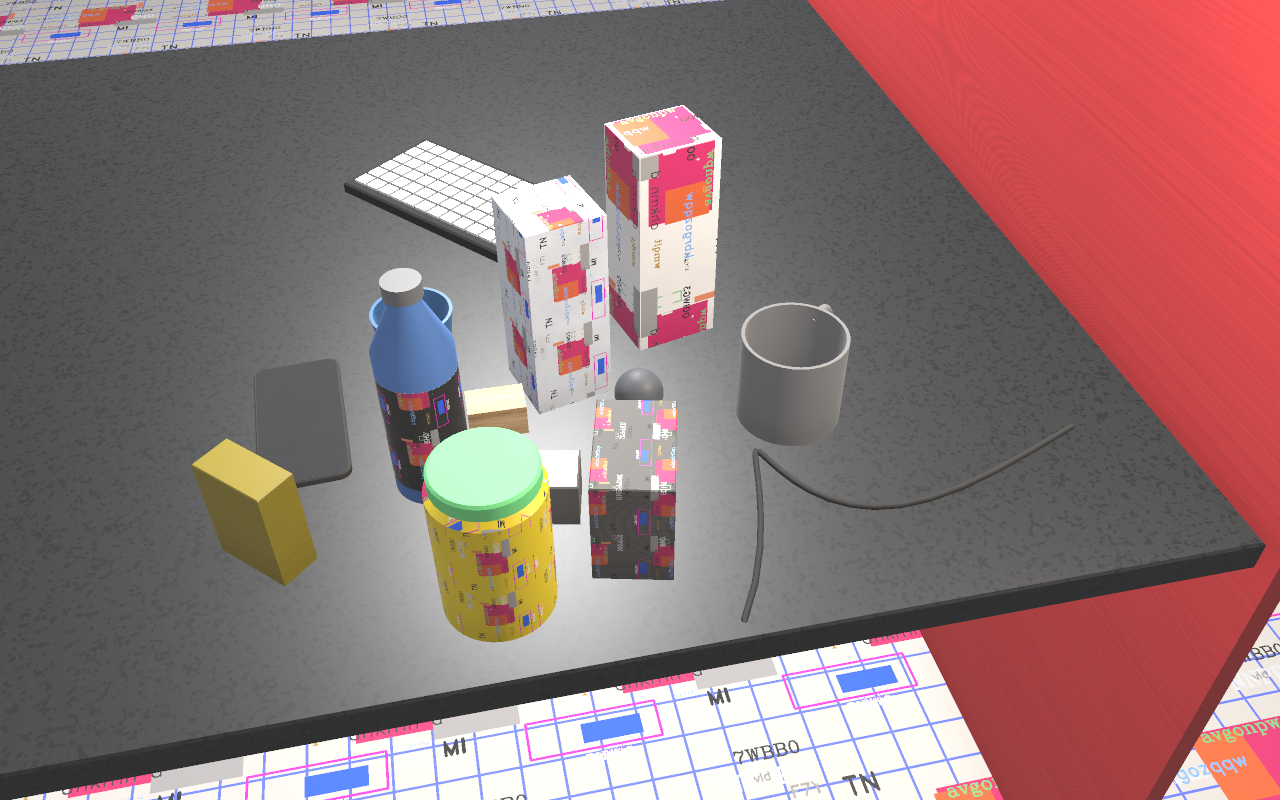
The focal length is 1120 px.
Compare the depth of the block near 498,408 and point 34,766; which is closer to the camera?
point 34,766
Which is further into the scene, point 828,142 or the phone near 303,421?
point 828,142
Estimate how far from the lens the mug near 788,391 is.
about 0.91 m
